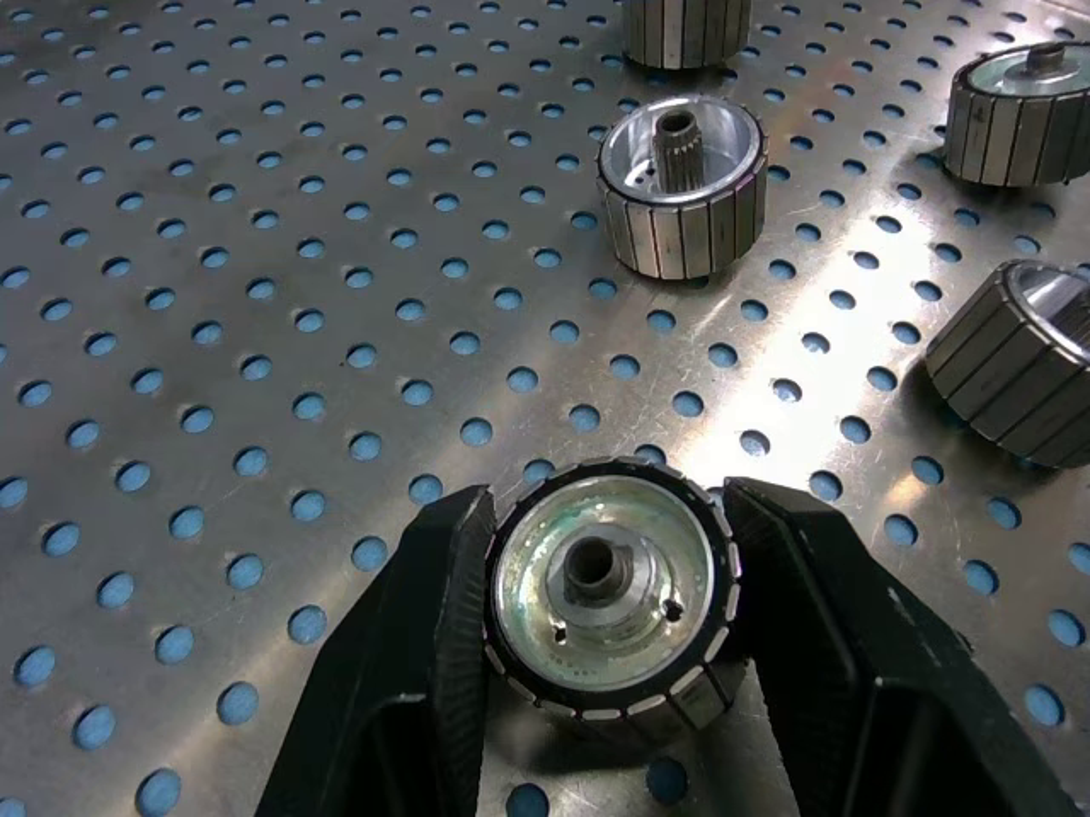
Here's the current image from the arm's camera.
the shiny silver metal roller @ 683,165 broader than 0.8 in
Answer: Yes
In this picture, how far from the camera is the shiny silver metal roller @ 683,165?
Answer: 5.8 in
